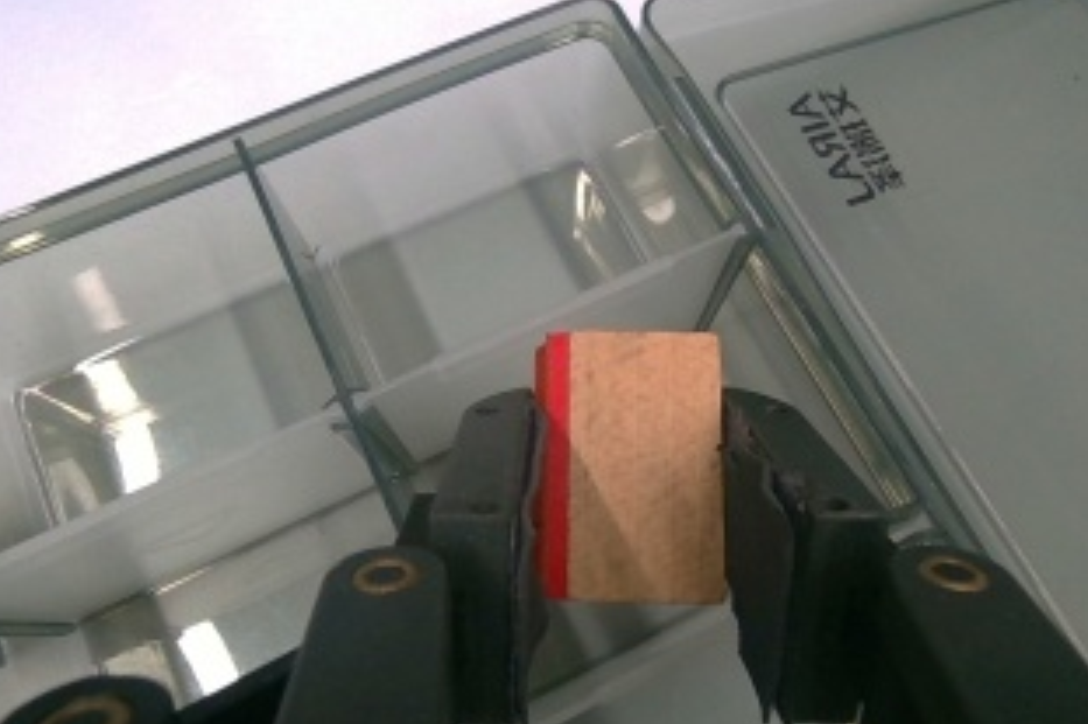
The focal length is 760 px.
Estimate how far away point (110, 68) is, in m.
0.168
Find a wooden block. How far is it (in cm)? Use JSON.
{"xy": [627, 382], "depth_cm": 8.5}
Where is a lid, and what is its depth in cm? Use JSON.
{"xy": [1009, 148], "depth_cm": 16.0}
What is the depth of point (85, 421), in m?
0.144
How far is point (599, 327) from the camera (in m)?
0.120
